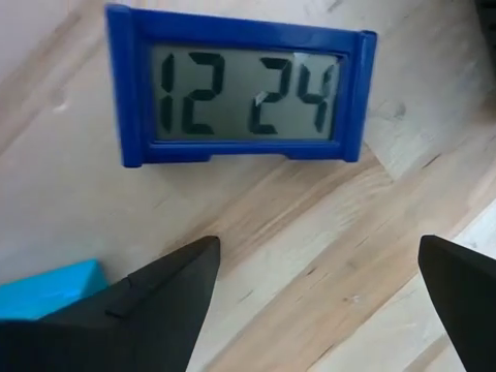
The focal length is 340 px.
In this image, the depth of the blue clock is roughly 82 mm.
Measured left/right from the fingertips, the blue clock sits 22 mm to the left.
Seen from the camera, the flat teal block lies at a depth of 89 mm.
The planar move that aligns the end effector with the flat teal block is 81 mm to the left and 1 mm down.
